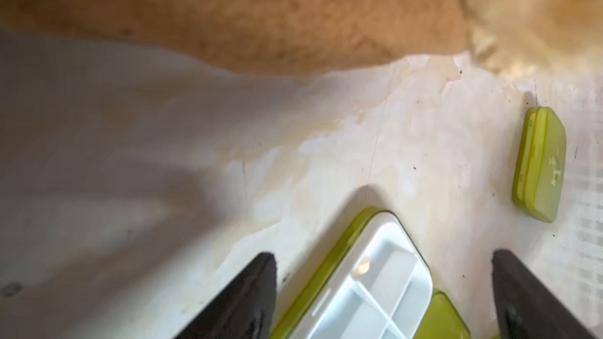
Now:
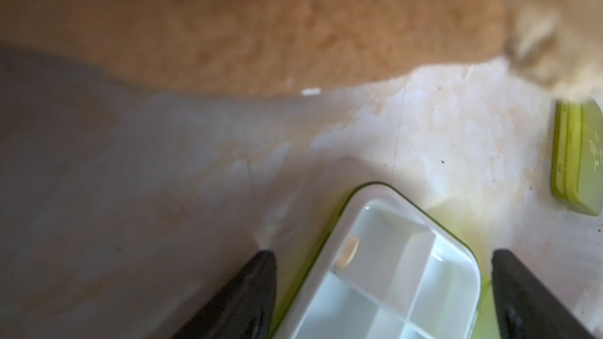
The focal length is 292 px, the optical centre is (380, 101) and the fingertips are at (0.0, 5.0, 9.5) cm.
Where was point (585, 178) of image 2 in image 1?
[543, 189]
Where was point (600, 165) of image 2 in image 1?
[558, 178]
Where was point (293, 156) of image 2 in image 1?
[282, 158]
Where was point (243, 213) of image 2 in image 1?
[236, 207]
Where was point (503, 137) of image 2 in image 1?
[472, 148]
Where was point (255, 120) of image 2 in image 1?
[251, 125]
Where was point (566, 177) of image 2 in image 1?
[526, 187]
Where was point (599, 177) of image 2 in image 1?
[556, 188]
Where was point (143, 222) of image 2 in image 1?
[153, 211]
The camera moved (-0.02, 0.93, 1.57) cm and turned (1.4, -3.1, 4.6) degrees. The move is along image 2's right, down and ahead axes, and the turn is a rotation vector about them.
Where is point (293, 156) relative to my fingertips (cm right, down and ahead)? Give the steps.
Same point in image 1: (282, 158)
Lens distortion: small
Without the rotation = (282, 158) rotated by (-1.4, 3.1, -4.6) degrees = (304, 171)
Shift in y = 171 - 156 = 15 px
Pixels from centre = 171 - 101 = 70 px
Depth = (focal length × move down - pixels from centre × move ahead) / shift = (292 × 0.93 - 70 × 1.57) / 15 = (271.56 - 109.9) / 15 = 161.66 / 15 = 10.8 cm
Right of the camera = (x - centre x) × depth / focal length = (293 - 380) × 10.8 / 292 = -3.2 cm
Down from the camera = (y - centre y) × depth / focal length = (156 - 101) × 10.8 / 292 = 2.0 cm
Offset = (right, down, depth) - fingertips = (-3.2, 2.0, 10.8) - (0.0, 5.0, 9.5) = (-3.2, -3.0, 1.3) cm
Is that point where the fingertips would close? no
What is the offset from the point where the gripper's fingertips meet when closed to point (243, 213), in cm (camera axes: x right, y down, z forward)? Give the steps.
Same point in image 1: (236, 207)
Lens distortion: small
Without the rotation = (236, 207) rotated by (-1.4, 3.1, -4.6) degrees = (263, 223)
Shift in x = 263 - 243 = 20 px
Pixels from centre = 263 - 380 = -117 px
Depth = (focal length × move right - pixels from centre × move ahead) / shift = (292 × (-0.02) - (-117) × 1.57) / 20 = (-5.84 - (-183.69)) / 20 = 177.85 / 20 = 8.9 cm
Right of the camera ≈ -4.2 cm
Down from the camera ≈ 3.2 cm
Offset = (right, down, depth) - fingertips = (-4.2, 3.2, 8.9) - (0.0, 5.0, 9.5) = (-4.2, -1.8, -0.6) cm
Is that point where the fingertips would close? no
